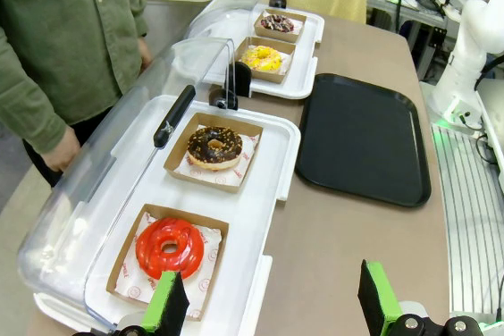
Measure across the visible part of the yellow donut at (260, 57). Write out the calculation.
Actual size: about 9.3 cm
Edge pixels: (240, 58), (281, 58)
Size in the image = 281 - 240 = 41 px
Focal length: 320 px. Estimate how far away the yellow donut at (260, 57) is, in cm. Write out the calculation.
Distance from the camera = focal length * actual size / size in the image = 320 * 9.3 / 41 = 72.6 cm
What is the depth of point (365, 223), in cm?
49.7
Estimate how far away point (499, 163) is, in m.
0.697
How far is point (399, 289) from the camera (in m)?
0.428
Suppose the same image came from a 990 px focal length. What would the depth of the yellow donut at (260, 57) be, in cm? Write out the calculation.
Distance from the camera = focal length * actual size / size in the image = 990 * 9.3 / 41 = 224.6 cm
